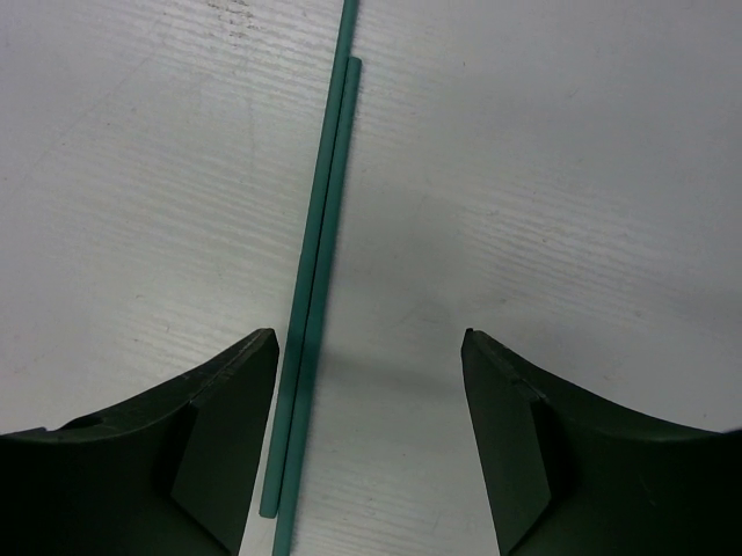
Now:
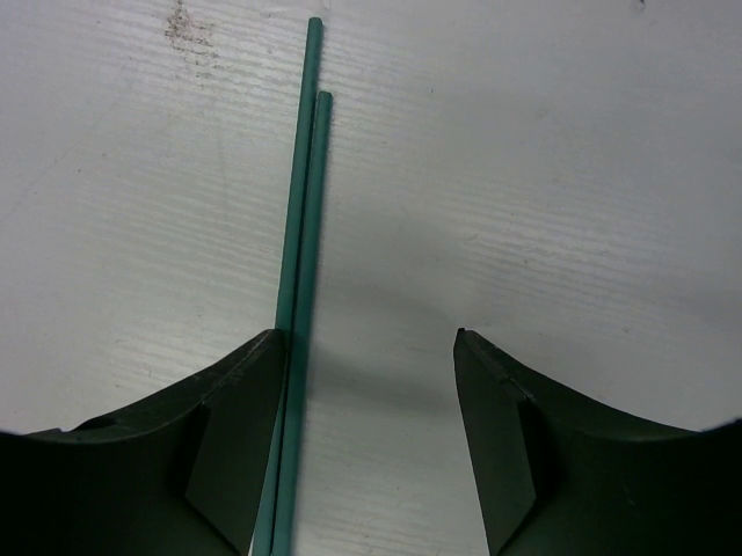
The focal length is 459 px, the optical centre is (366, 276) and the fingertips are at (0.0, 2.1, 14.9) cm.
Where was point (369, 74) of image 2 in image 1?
[402, 43]
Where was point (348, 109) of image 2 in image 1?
[379, 77]
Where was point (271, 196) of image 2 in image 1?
[298, 160]
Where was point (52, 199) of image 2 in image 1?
[80, 151]
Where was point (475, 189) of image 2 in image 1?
[500, 165]
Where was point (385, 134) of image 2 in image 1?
[414, 105]
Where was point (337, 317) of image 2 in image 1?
[355, 286]
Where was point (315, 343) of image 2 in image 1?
[332, 312]
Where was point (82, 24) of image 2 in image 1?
out of view
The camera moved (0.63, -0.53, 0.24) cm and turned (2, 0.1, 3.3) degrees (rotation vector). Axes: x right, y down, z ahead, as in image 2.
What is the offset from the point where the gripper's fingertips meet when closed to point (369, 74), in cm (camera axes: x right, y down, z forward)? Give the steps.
In image 1: (402, 43)
Lens distortion: small
With the camera's turn undone = (402, 43) rotated by (-2, -0.1, -3.3) degrees = (388, 61)
Disparity in x = 388 − 369 = 19 px
Pixels from centre = 388 − 366 = 22 px
Depth = (focal length × move right − pixels from centre × move ahead) ÷ disparity = (459 × 0.63 − 22 × 0.24) ÷ 19 = (289.17 − 5.28) ÷ 19 = 283.89 ÷ 19 = 14.9 cm
Right of the camera = (x − centre x) × depth ÷ focal length = (369 − 366) × 14.9 ÷ 459 = 0.1 cm
Down from the camera = (y − centre y) × depth ÷ focal length = (74 − 276) × 14.9 ÷ 459 = -6.6 cm
From the fingertips = (right, down, depth) − fingertips = (0.1, -6.6, 14.9) − (0.0, 2.1, 14.9) = (0.1, -8.7, 0.0) cm
If I closed now, would that point be between the fingertips? no
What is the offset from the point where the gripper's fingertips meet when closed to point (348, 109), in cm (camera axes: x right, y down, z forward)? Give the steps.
In image 1: (379, 77)
Lens distortion: small
With the camera's turn undone = (379, 77) rotated by (-2, -0.1, -3.3) degrees = (367, 95)
Disparity in x = 367 − 348 = 19 px
Pixels from centre = 367 − 366 = 1 px
Depth = (focal length × move right − pixels from centre × move ahead) ÷ disparity = (459 × 0.63 − 1 × 0.24) ÷ 19 = (289.17 − 0.24) ÷ 19 = 288.93 ÷ 19 = 15.2 cm
Right of the camera = (x − centre x) × depth ÷ focal length = (348 − 366) × 15.2 ÷ 459 = -0.6 cm
Down from the camera = (y − centre y) × depth ÷ focal length = (109 − 276) × 15.2 ÷ 459 = -5.5 cm
From the fingertips = (right, down, depth) − fingertips = (-0.6, -5.5, 15.2) − (0.0, 2.1, 14.9) = (-0.6, -7.6, 0.3) cm
If I closed now, would that point be between the fingertips? no
